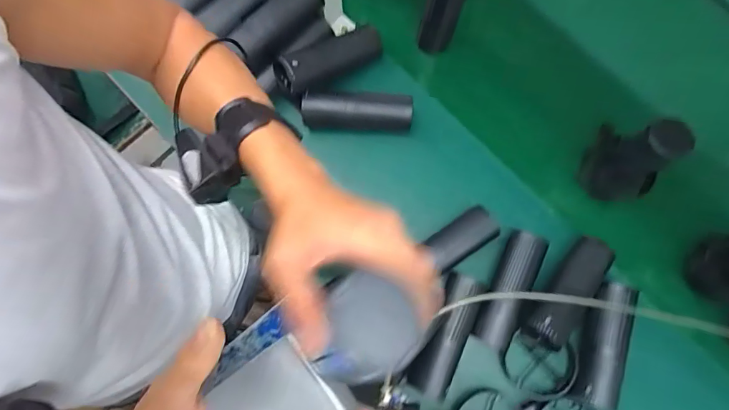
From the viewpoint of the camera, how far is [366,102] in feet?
1.98

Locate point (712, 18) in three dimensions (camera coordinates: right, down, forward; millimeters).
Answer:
(638, -342, 709)

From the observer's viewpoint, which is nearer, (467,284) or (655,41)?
(467,284)

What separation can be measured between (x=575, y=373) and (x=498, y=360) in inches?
3.88

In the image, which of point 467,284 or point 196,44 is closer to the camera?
point 196,44

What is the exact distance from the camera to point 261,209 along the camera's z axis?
2.064 feet

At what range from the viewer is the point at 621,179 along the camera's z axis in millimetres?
574

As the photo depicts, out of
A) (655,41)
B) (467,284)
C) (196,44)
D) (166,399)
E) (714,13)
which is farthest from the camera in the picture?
(655,41)

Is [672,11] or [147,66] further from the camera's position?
[672,11]

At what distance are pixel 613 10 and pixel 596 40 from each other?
2.42 inches

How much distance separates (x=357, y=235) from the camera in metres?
0.25

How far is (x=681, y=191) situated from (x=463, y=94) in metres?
0.57

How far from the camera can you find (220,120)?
32.9 cm

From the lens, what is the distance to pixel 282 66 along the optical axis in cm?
56.2

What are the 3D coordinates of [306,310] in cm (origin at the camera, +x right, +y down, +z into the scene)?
(-3.4, 6.4, 24.6)

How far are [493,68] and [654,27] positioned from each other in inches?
16.82

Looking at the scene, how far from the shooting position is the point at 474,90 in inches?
24.88

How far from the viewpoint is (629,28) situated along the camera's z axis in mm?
795

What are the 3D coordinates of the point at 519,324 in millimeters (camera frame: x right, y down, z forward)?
(215, 164, 545)

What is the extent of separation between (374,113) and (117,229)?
384 millimetres

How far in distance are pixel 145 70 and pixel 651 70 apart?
0.91 metres

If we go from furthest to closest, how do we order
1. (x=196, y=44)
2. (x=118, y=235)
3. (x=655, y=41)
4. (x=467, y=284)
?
(x=655, y=41) > (x=467, y=284) > (x=196, y=44) > (x=118, y=235)

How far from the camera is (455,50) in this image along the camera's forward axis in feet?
2.05
